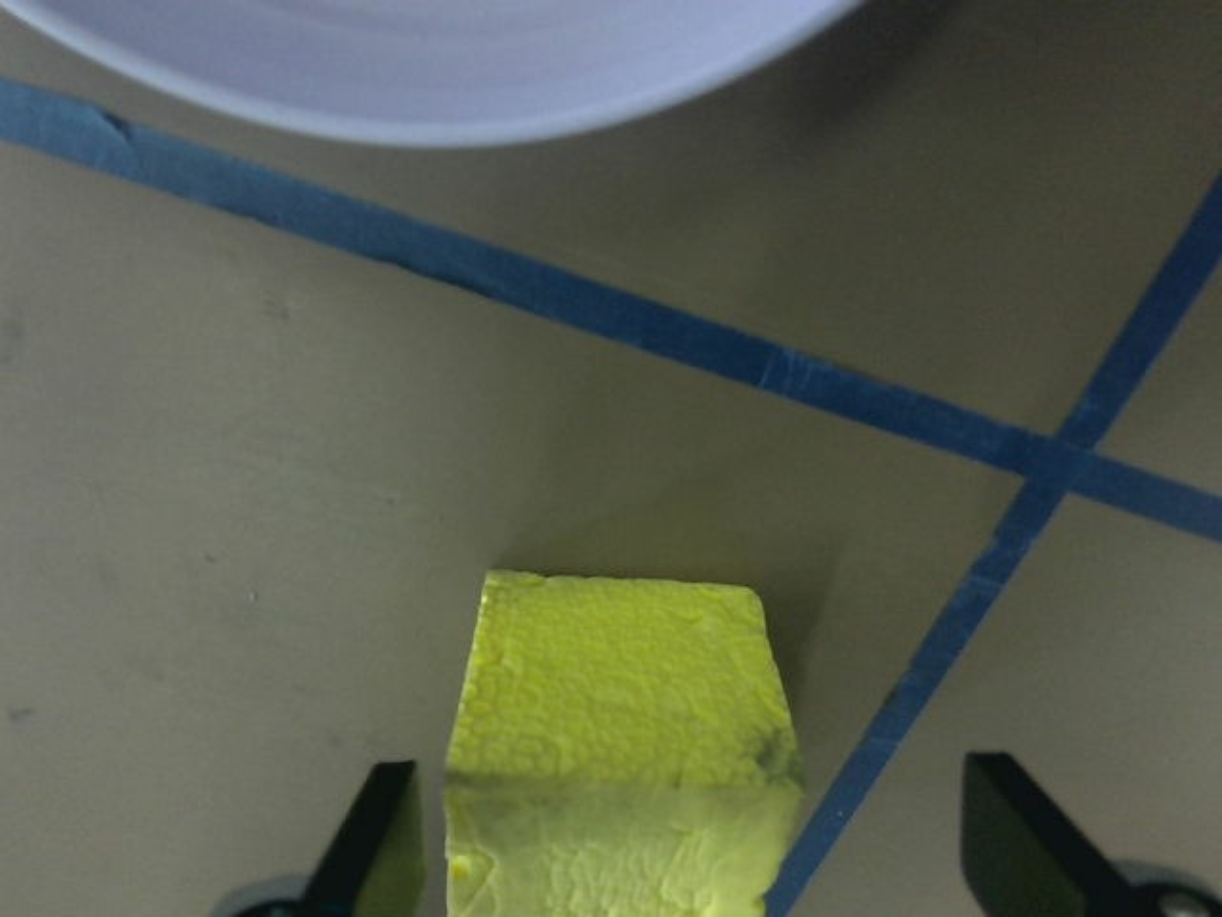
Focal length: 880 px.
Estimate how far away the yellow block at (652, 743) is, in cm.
14.8
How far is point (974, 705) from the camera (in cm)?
21.1
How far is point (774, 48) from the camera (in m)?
0.121
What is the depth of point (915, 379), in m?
0.173
